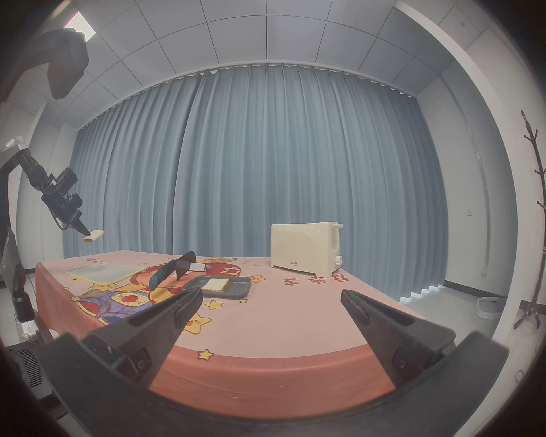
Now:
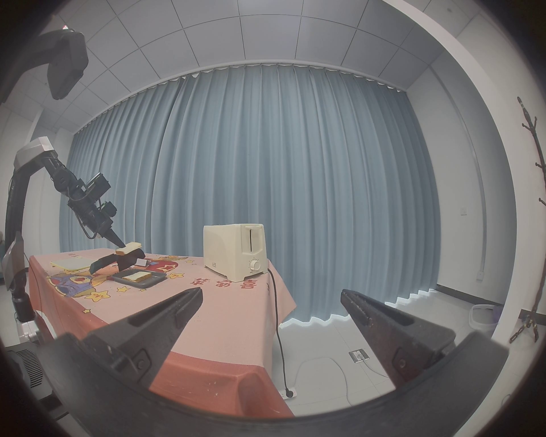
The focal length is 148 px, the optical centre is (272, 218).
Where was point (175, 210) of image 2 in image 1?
[200, 209]
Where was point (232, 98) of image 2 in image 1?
[255, 97]
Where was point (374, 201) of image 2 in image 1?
[392, 202]
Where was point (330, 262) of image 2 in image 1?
[355, 259]
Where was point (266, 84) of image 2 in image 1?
[288, 84]
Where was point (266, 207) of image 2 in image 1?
[296, 207]
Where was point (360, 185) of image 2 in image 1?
[381, 187]
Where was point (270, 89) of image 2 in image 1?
[293, 90]
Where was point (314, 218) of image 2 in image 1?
[341, 217]
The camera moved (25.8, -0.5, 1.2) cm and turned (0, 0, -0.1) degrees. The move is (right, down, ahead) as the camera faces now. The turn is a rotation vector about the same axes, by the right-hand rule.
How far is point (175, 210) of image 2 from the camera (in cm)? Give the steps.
Match in image 1: (200, 209)
Lens distortion: too large to triangulate
Depth by eye: about 121.5 cm
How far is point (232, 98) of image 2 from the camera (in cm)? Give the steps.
Match in image 1: (255, 97)
Lens distortion: too large to triangulate
Depth by eye: about 130.0 cm
